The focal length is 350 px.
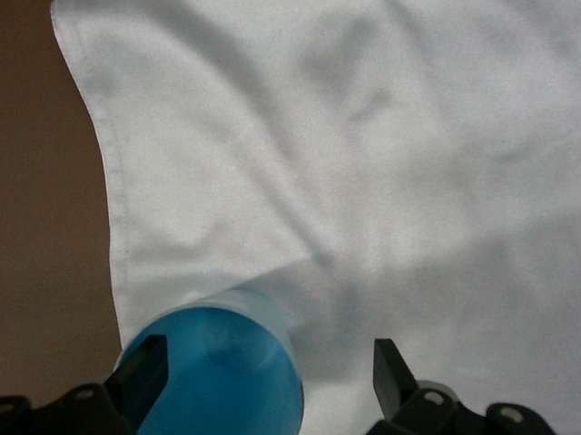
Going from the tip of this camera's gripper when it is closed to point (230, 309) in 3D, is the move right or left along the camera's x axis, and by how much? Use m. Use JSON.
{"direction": "left", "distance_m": 0.026}

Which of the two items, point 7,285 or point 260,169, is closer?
point 260,169

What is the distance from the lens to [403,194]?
21.0 cm

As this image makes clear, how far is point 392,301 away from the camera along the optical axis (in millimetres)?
210

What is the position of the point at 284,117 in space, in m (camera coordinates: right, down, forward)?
(-0.005, -0.064, 0.215)

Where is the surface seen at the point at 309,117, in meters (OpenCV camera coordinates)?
(0.010, -0.063, 0.214)

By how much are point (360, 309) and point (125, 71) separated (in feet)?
0.68

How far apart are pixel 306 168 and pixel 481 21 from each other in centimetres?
13.4

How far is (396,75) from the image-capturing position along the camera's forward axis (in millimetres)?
210

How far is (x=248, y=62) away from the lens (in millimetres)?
216

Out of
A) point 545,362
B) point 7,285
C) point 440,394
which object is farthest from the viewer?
point 7,285

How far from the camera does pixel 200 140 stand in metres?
0.22

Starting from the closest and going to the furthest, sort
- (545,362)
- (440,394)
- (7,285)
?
(440,394)
(545,362)
(7,285)

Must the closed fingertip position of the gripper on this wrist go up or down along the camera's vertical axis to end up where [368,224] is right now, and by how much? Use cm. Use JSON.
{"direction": "up", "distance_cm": 6.1}

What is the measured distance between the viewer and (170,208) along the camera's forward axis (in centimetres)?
22.3

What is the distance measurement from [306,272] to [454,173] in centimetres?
10.6

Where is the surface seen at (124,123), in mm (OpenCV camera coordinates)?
(-108, -63, 224)

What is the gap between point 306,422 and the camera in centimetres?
21.0

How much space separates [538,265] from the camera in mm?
203

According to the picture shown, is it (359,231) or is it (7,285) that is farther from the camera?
(7,285)

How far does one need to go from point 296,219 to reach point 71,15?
178 millimetres

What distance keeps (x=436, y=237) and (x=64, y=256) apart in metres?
0.24

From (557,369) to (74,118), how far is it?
0.34m

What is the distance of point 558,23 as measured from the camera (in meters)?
0.20

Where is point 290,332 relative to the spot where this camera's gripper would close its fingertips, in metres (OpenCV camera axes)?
(0.009, 0.006, 0.052)

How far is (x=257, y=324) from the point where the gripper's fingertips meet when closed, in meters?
0.05

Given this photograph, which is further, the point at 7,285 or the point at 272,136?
the point at 7,285
